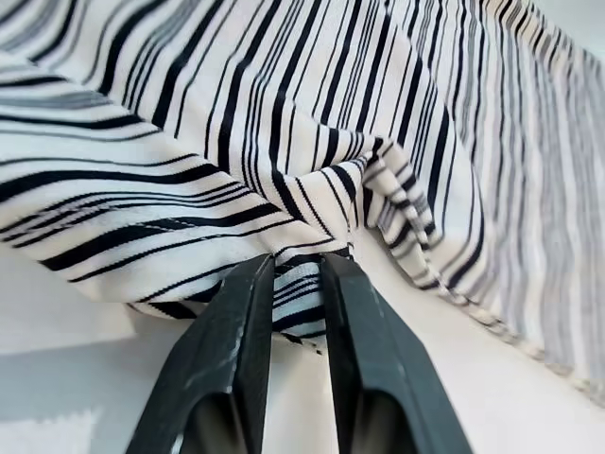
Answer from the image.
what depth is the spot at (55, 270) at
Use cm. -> ~8.2 centimeters
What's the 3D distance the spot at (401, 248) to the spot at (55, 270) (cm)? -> ~12.7 centimeters
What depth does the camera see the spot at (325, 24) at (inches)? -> ~6.1 inches
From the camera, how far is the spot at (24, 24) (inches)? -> ~4.0 inches
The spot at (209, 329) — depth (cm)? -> ~6.3 centimeters
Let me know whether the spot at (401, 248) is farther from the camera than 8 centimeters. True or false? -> true
